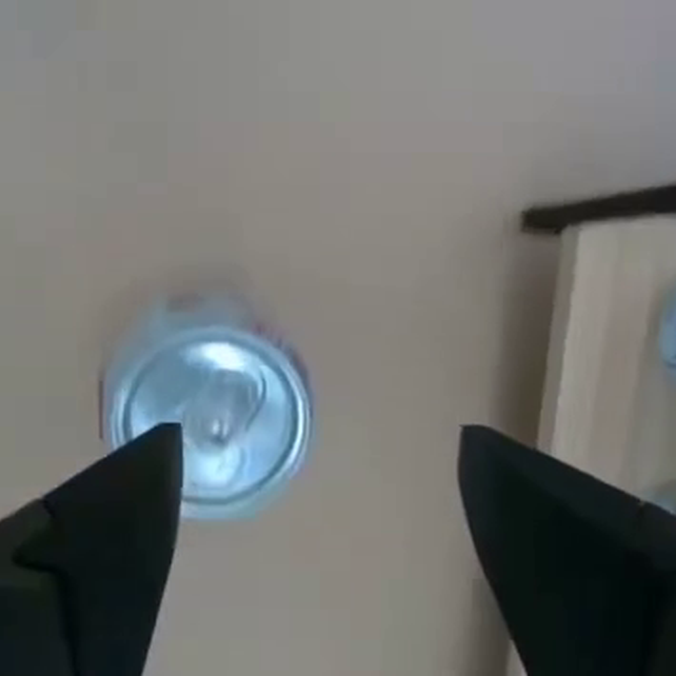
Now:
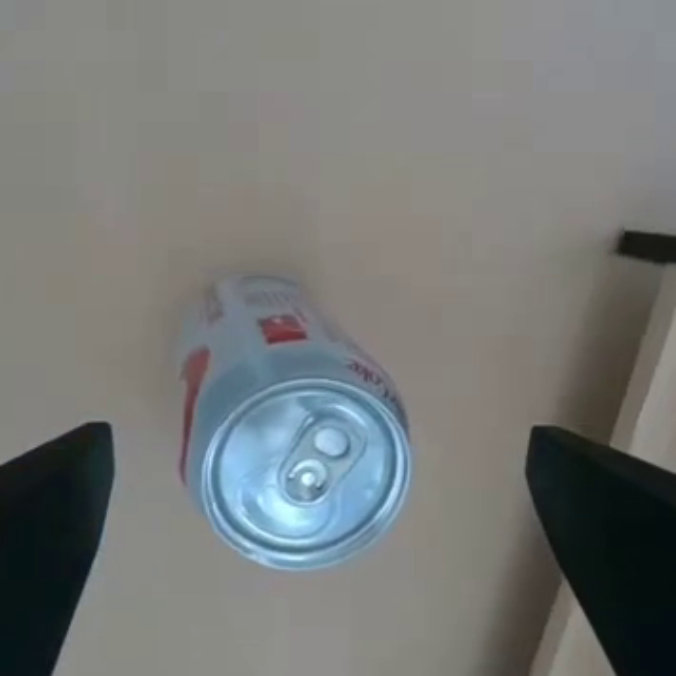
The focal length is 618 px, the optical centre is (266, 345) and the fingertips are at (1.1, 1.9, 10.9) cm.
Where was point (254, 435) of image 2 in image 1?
[159, 388]
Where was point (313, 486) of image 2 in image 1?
[220, 436]
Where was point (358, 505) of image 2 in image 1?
[267, 455]
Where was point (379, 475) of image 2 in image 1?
[282, 423]
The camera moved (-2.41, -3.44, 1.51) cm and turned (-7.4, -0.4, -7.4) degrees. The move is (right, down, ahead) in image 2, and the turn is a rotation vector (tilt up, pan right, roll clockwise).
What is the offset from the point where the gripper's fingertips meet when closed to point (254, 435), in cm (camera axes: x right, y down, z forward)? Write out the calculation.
Match in image 1: (159, 388)
Lens distortion: small
Without the rotation = (159, 388) rotated by (7.4, 0.4, 7.4) degrees = (164, 294)
Parallax in y = 294 - 435 = -141 px
Pixels from centre = 294 - 345 = -51 px
Depth = (focal length * move down - pixels from centre * move ahead) / parallax = (618 * (-3.44) - (-51) * 1.51) / (-141) = (-2125.92 - (-77.01)) / (-141) = -2048.91 / (-141) = 14.5 cm
Right of the camera = (x - centre x) * depth / focal length = (254 - 266) * 14.5 / 618 = -0.3 cm
Down from the camera = (y - centre y) * depth / focal length = (435 - 345) * 14.5 / 618 = 2.1 cm
Offset = (right, down, depth) - fingertips = (-0.3, 2.1, 14.5) - (1.1, 1.9, 10.9) = (-1.4, 0.2, 3.6) cm
Between the fingers? no
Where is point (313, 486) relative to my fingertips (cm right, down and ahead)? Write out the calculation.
Match in image 1: (220, 436)
Lens distortion: small
Without the rotation = (220, 436) rotated by (7.4, 0.4, 7.4) degrees = (219, 349)
Parallax in y = 349 - 486 = -137 px
Pixels from centre = 349 - 345 = 4 px
Depth = (focal length * move down - pixels from centre * move ahead) / parallax = (618 * (-3.44) - 4 * 1.51) / (-137) = (-2125.92 - 6.04) / (-137) = -2131.96 / (-137) = 15.6 cm
Right of the camera = (x - centre x) * depth / focal length = (313 - 266) * 15.6 / 618 = 1.2 cm
Down from the camera = (y - centre y) * depth / focal length = (486 - 345) * 15.6 / 618 = 3.6 cm
Offset = (right, down, depth) - fingertips = (1.2, 3.6, 15.6) - (1.1, 1.9, 10.9) = (0.1, 1.7, 4.7) cm
Between the fingers? no
